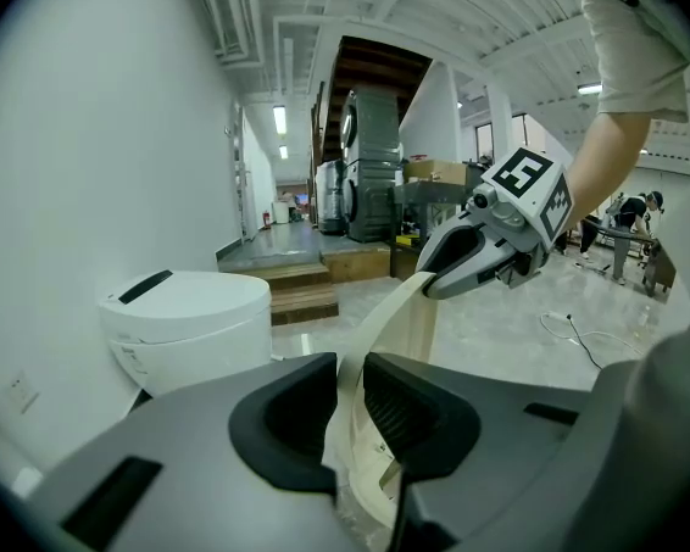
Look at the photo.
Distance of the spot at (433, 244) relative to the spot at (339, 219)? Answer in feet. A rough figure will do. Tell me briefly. roughly 8 ft
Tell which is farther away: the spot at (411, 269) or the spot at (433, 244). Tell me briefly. It's the spot at (411, 269).
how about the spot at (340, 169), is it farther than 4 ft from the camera yes
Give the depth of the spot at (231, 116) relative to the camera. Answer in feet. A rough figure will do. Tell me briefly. Estimated at 6 ft.
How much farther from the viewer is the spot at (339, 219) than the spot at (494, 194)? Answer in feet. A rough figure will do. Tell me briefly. It's 8 ft deeper.
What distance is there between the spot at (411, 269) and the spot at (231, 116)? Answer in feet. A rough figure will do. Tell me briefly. Estimated: 10 ft.
